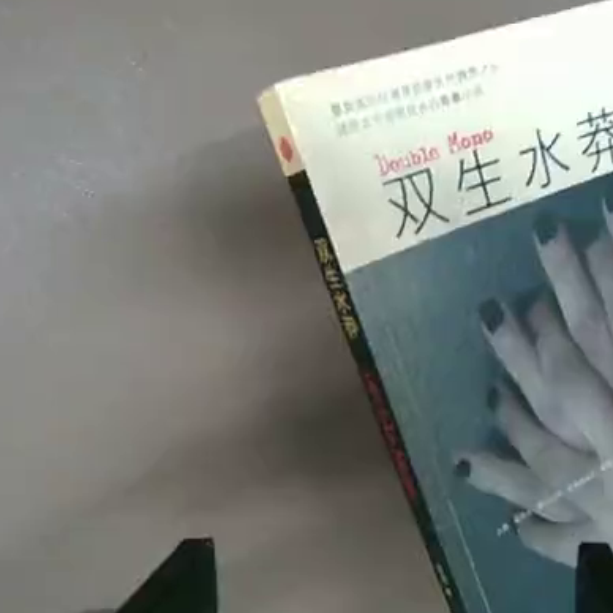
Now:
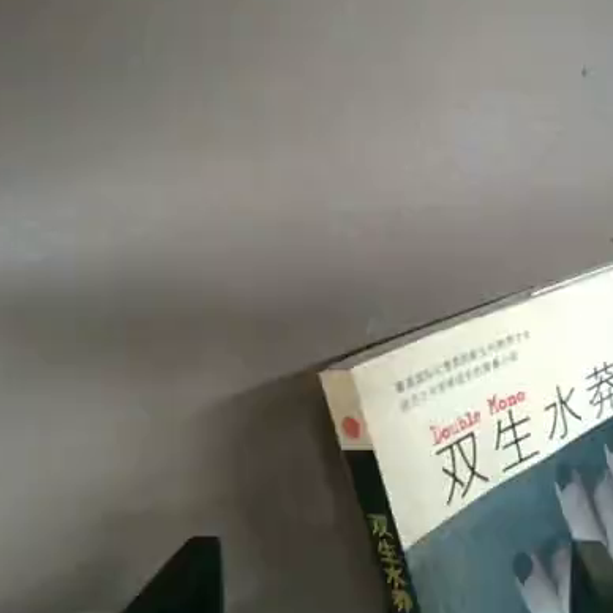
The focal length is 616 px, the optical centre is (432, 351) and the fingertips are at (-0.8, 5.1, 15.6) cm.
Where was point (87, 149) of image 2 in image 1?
out of view
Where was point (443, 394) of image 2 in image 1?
[390, 124]
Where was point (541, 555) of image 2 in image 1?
[514, 307]
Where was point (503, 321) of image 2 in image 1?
[464, 51]
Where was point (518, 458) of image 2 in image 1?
[486, 203]
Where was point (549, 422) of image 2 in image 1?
[525, 168]
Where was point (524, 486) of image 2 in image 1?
[494, 232]
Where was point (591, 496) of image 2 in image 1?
[583, 255]
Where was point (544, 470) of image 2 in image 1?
[519, 218]
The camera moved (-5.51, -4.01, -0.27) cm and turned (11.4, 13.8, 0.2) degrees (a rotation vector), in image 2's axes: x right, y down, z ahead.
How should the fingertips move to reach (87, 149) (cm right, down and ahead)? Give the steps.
Same point in image 1: out of view, so can't triangulate
Depth by eye ≈ 15.0 cm
Right of the camera = (x - centre x) * depth / focal length = (87 - 432) * 15.0 / 616 = -8.4 cm
Down from the camera = (y - centre y) * depth / focal length = (149 - 351) * 15.0 / 616 = -4.9 cm
From the fingertips = (right, down, depth) - fingertips = (-8.4, -4.9, 15.0) - (-0.8, 5.1, 15.6) = (-7.6, -10.0, -0.6) cm
Is that point where the fingertips would close? no
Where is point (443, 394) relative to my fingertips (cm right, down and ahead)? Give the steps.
Same point in image 1: (390, 124)
Lens distortion: small
Without the rotation = (390, 124) rotated by (-11.4, -13.8, -0.2) degrees = (241, 249)
Disparity in x = 241 - 443 = -202 px
Pixels from centre = 241 - 432 = -191 px
Depth = (focal length * move right - pixels from centre * move ahead) / disparity = (616 * (-5.51) - (-191) * (-0.27)) / (-202) = (-3394.16 - 51.57) / (-202) = -3445.73 / (-202) = 17.1 cm
Right of the camera = (x - centre x) * depth / focal length = (443 - 432) * 17.1 / 616 = 0.3 cm
Down from the camera = (y - centre y) * depth / focal length = (394 - 351) * 17.1 / 616 = 1.2 cm
From the fingertips = (right, down, depth) - fingertips = (0.3, 1.2, 17.1) - (-0.8, 5.1, 15.6) = (1.1, -3.9, 1.5) cm
Is that point where the fingertips would close? no
